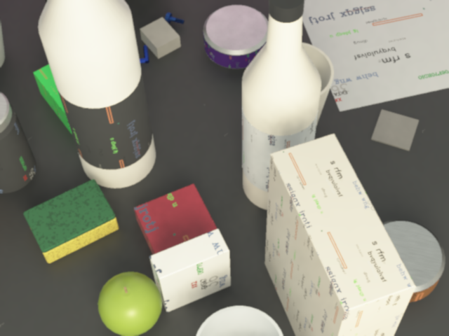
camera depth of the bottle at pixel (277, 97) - 72.4 cm
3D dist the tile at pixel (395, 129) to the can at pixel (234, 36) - 23.1 cm
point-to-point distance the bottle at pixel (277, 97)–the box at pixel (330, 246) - 16.8 cm
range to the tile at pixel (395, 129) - 94.4 cm
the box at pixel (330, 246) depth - 62.1 cm
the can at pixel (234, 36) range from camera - 98.6 cm
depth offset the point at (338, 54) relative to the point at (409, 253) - 19.1 cm
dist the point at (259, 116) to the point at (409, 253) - 22.3 cm
